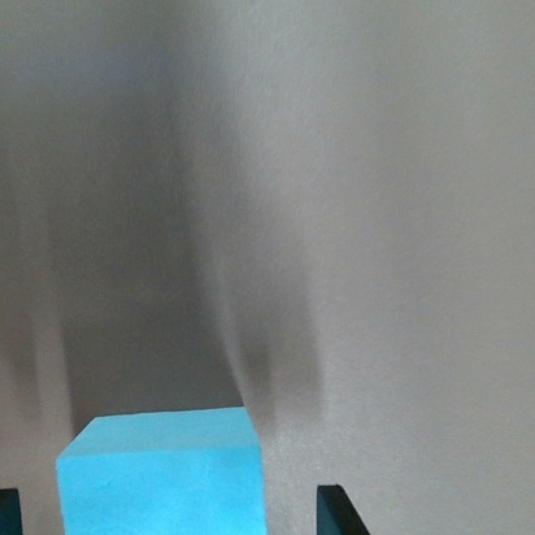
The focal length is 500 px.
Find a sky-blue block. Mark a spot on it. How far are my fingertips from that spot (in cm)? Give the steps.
Where the fingertips would meet: pixel (169, 492), depth ≈ 16.4 cm
Sky-blue block: pixel (161, 517), depth ≈ 14.4 cm
Forward = object depth − fingertip depth = 14.4 − 16.4 = -2.0 cm
Right of the fingertips ≈ -0.1 cm
Down from the fingertips ≈ 0.0 cm
Total distance = √(forward² + right² + down²) = √((-2.0)² + (-0.1)² + 0.0²) = 2.0 cm
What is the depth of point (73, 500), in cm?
14.4
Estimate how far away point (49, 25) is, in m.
0.203
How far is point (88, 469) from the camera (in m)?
0.144
